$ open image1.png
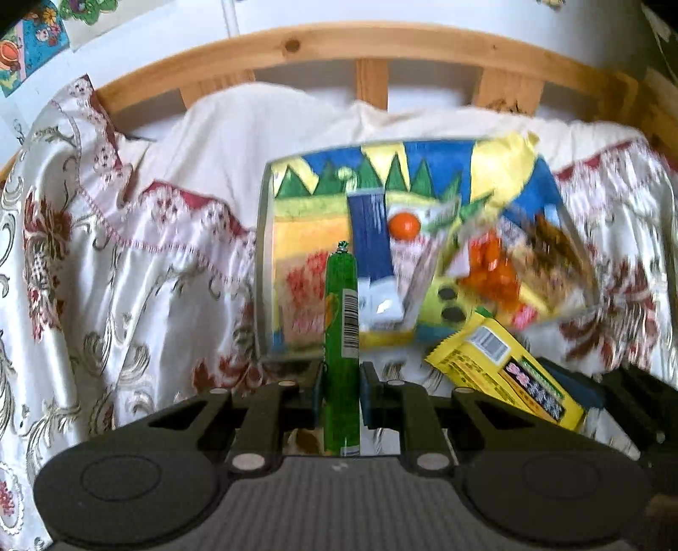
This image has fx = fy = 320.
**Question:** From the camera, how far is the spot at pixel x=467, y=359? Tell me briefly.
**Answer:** Maybe 172 millimeters.

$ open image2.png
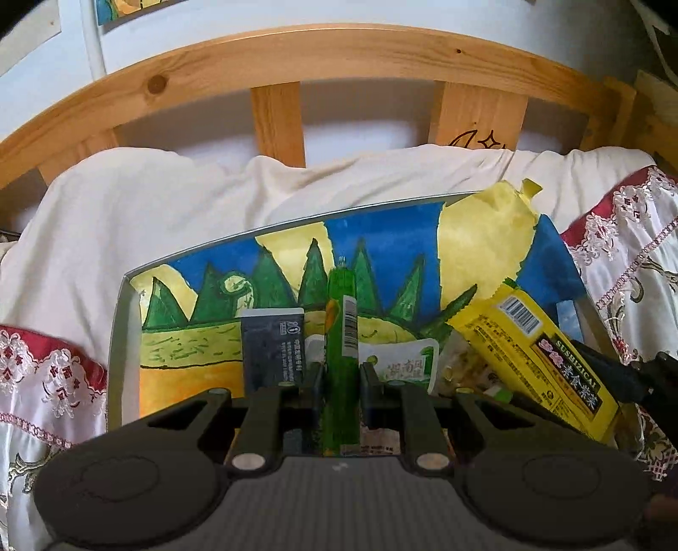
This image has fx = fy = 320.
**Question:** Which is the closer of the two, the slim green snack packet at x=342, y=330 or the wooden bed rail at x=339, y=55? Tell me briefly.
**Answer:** The slim green snack packet, by the look of it.

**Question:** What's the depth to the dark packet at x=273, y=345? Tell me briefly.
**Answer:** The depth is 211 millimeters.

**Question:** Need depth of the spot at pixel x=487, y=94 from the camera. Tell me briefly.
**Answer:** 265 millimeters, roughly.

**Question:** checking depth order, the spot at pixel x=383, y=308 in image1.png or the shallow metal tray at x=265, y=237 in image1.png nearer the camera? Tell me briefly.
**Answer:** It looks like the spot at pixel x=383, y=308 in image1.png is nearer.

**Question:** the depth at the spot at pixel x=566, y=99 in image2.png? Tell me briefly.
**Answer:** That's 265 millimeters.

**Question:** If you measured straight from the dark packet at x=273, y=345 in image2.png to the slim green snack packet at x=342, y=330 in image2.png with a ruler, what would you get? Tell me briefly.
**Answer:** ~75 millimeters

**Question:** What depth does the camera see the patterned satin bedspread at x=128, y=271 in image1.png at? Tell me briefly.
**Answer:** Depth: 279 millimeters.

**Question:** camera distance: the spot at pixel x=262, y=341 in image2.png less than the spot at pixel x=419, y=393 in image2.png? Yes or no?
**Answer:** No

